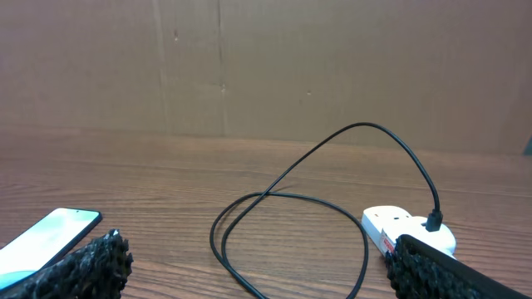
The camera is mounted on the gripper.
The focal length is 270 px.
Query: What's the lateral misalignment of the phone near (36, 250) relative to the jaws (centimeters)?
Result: 27.2 cm to the left.
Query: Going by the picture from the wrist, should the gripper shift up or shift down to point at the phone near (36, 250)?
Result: Down.
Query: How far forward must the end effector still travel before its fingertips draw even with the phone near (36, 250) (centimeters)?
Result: Roughly 16.5 cm.
